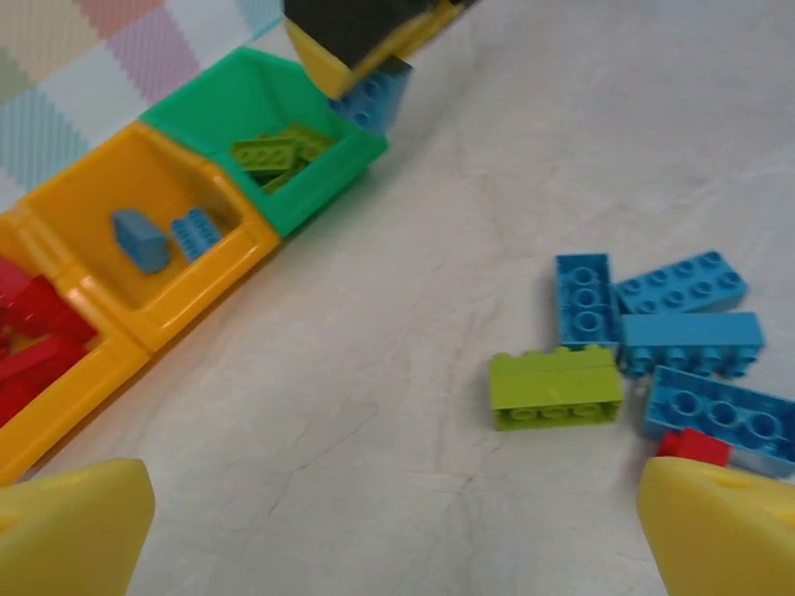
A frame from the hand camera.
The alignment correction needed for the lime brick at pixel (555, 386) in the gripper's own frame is 8.3 cm to the right and 7.6 cm down.
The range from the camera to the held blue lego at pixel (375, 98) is 23.1 cm.
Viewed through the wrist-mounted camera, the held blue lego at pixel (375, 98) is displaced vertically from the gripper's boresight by 5.7 cm up.
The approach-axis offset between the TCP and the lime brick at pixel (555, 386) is 13.4 cm.
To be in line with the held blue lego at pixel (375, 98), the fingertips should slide 0.7 cm to the left.
